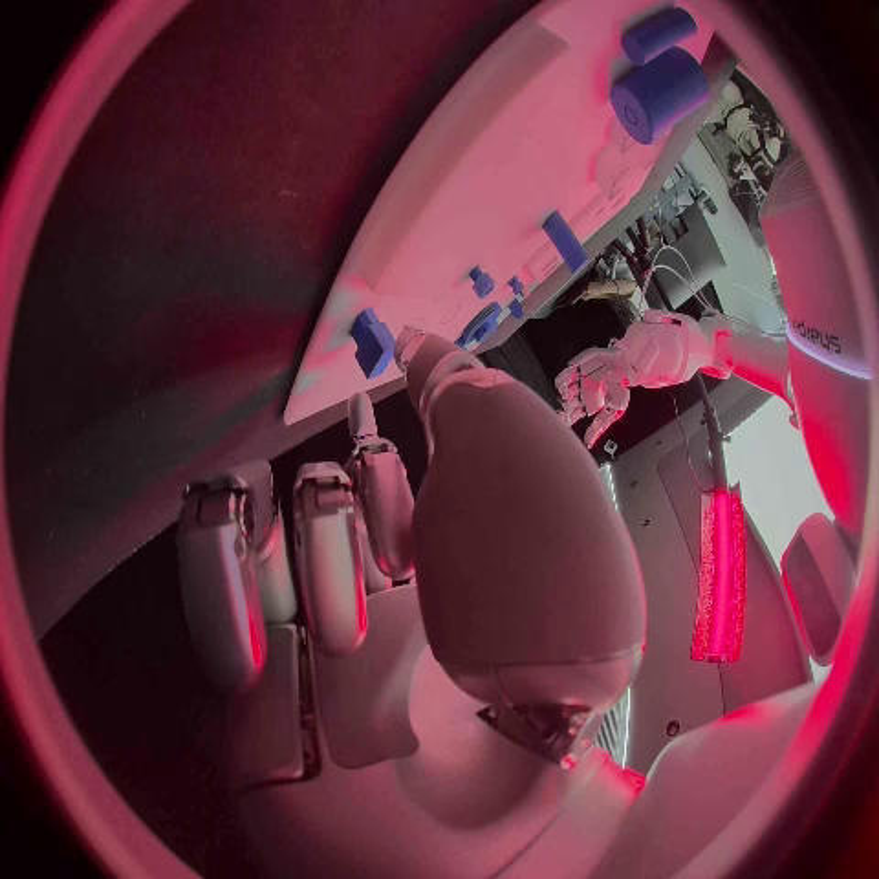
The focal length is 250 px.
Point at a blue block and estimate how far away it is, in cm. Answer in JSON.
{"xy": [374, 339], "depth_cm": 11.6}
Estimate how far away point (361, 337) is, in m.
0.121
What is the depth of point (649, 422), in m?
2.125
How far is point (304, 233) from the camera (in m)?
0.068
